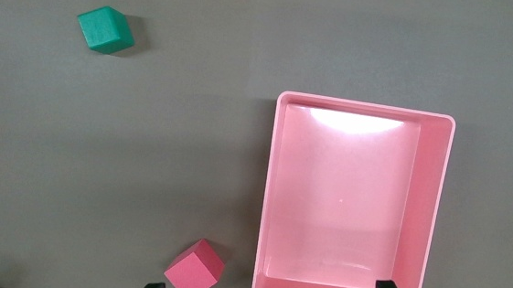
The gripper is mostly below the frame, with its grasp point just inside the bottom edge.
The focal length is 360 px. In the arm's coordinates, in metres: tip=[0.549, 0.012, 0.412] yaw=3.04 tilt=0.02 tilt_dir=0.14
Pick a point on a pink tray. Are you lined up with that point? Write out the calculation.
Pink tray: pixel (357, 168)
Where the gripper would land: (290, 164)
Gap right in the image ≈ 0.108 m
Gap up in the image ≈ -0.008 m
Image right, in the arm's axes = (cos(yaw), sin(yaw)) = (cos(3.04), sin(3.04)) = (-0.995, 0.101)
Image up, in the arm's axes = (-sin(yaw), cos(yaw)) = (-0.101, -0.995)
Move = gap right · image right + gap up · image up = 0.108 · (-0.995, 0.101) + (-0.008) · (-0.101, -0.995) = (-0.107, 0.019) m
Target = tip + move = (0.549, 0.012) + (-0.107, 0.019) = (0.442, 0.031) m
Distance to move = √((-0.107)² + 0.019²) = 0.109 m
Lined up (within 0.02 m)? 0.109 ≥ 0.02, so no
